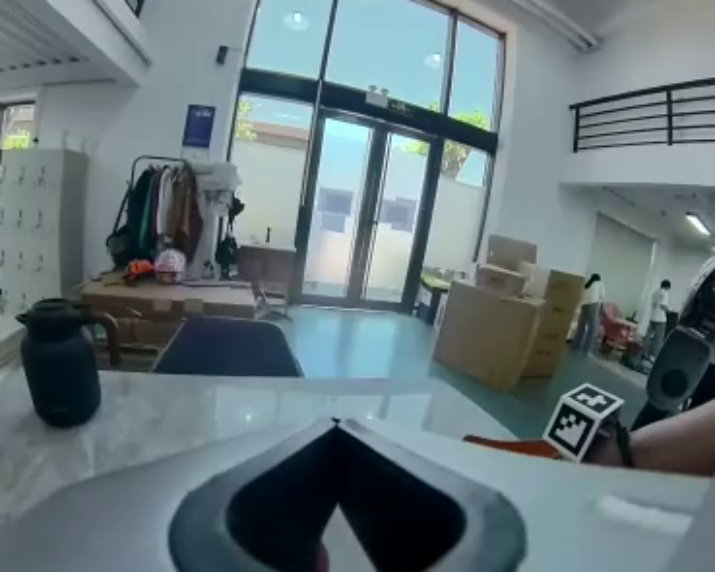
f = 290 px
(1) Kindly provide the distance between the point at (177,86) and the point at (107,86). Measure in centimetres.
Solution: around 80 cm
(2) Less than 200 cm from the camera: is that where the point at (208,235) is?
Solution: nope
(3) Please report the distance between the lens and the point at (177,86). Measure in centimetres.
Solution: around 228 cm
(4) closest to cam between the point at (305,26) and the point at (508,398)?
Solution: the point at (508,398)
